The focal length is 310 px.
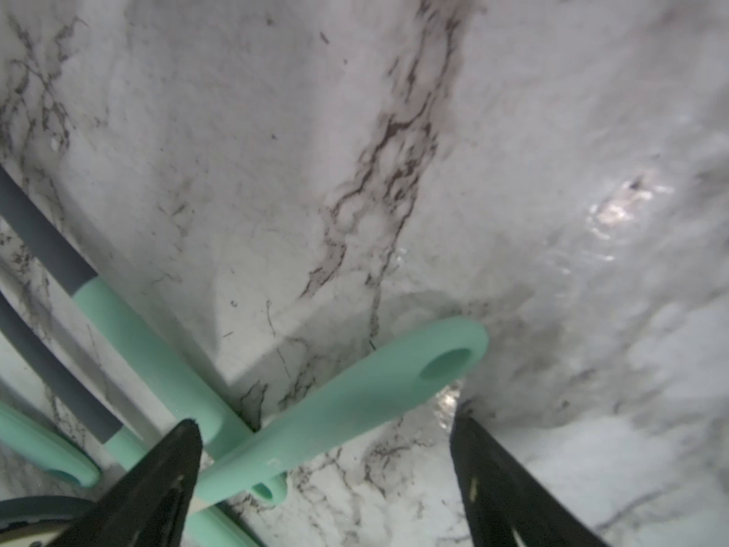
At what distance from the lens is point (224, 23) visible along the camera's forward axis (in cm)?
7.5

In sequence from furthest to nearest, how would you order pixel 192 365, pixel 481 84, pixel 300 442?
1. pixel 192 365
2. pixel 300 442
3. pixel 481 84

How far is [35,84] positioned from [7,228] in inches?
2.62

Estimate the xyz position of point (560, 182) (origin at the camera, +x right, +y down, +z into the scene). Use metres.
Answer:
(0.043, -0.019, 0.074)

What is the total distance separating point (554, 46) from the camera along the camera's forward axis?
6.6 cm

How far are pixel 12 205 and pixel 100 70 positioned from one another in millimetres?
55

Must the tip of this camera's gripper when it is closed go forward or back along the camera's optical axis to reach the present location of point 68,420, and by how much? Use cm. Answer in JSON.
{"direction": "forward", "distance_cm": 5.8}

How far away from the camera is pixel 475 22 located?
0.067 m

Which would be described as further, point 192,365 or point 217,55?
point 192,365

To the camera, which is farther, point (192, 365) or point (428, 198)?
point (192, 365)

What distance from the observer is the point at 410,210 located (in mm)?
82

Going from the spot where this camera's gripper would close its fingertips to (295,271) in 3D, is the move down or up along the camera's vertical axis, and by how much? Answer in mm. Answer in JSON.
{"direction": "up", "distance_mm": 49}

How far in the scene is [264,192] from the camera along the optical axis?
0.288 ft

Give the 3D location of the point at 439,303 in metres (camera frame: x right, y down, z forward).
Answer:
(0.020, 0.008, 0.089)

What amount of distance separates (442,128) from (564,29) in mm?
27

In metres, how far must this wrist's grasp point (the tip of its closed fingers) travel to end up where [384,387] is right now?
0.028

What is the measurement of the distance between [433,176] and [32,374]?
8.88 inches

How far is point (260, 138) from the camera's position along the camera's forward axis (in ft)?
0.272

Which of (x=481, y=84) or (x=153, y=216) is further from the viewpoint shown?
(x=153, y=216)

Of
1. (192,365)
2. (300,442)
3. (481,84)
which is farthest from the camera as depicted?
(192,365)

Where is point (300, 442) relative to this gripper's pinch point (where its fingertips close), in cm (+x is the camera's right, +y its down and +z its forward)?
(-0.9, 0.1, 0.0)

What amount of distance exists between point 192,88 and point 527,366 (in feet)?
0.390

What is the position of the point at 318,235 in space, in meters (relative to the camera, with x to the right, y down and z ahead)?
(-0.014, -0.011, 0.089)

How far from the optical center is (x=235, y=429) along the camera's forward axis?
11.1cm

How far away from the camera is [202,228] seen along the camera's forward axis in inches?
3.77

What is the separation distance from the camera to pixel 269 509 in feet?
0.449

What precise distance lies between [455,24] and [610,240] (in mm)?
56
